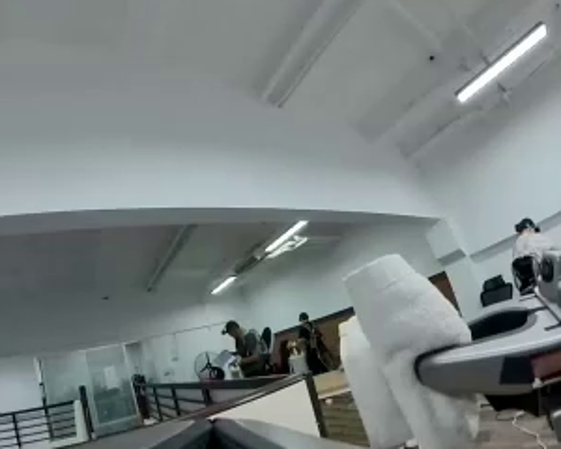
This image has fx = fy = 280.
Say the depth of the surface at (85, 167).
A. 1.3 m
B. 0.7 m
A
Which sits in front relative to the camera, the surface at (113, 221) or the surface at (432, 131)?
A. the surface at (432, 131)
B. the surface at (113, 221)
B
Give me the depth of the surface at (386, 163).
A. 8.4 m
B. 5.5 m
C. 3.6 m
C
If you stretched a string from the surface at (85, 167) straight to the surface at (432, 131), how long would it be?
A. 33.8 m
B. 8.9 m
C. 4.6 m
D. 17.4 m
C
Which of the two, the surface at (40, 83) or the surface at (322, 171), is further from the camera?
A. the surface at (40, 83)
B. the surface at (322, 171)
B
Can you estimate how far the surface at (386, 163) is from the surface at (40, 83)?
A. 24.1 m
B. 6.7 m
C. 12.7 m
D. 3.6 m
D
What's the z-distance of the surface at (236, 131) from the camera?
A. 4.2 m
B. 0.6 m
C. 1.2 m
D. 2.2 m
D
How far apart are the surface at (113, 221) and the surface at (322, 171) in real space, point to point?
A. 3.1 m
B. 1.1 m
C. 1.8 m
D. 5.2 m
C
